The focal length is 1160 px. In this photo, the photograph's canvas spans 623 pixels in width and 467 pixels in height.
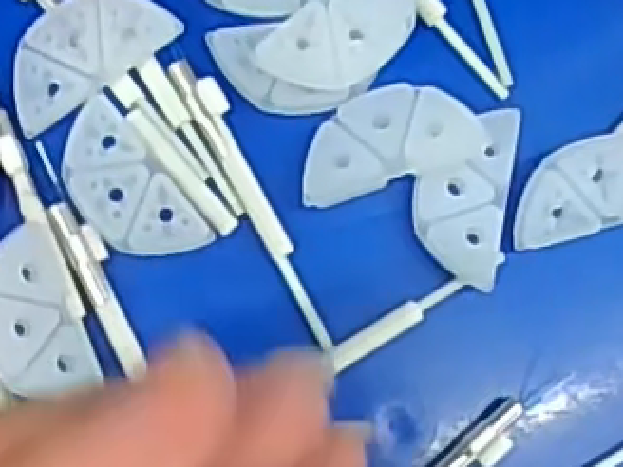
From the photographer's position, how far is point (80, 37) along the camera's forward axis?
0.803 feet

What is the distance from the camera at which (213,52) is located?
0.249 m

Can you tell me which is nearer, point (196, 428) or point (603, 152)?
point (196, 428)

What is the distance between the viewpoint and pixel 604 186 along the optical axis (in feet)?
0.826

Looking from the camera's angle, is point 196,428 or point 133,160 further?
point 133,160

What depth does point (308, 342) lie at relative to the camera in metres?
0.249

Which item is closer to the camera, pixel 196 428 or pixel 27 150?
pixel 196 428

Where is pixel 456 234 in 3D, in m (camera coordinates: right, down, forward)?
(0.031, 0.000, 0.248)

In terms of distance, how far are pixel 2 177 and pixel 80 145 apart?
0.058ft

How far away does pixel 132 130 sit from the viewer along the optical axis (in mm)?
248

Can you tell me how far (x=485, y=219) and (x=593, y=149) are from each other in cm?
2.7

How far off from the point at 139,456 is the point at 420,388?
0.474 feet

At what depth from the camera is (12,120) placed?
24.4 cm

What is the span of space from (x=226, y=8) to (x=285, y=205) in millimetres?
44

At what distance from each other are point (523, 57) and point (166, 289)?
9.4 cm

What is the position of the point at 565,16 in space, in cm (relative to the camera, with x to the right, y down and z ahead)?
(5.6, -4.8, 26.2)

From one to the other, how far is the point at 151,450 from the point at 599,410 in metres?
0.159

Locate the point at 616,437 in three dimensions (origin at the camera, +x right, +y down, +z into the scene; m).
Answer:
(0.065, 0.044, 0.249)

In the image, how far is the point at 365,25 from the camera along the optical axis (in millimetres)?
246

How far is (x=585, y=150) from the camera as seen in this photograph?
0.250m

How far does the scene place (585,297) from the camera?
0.255 metres
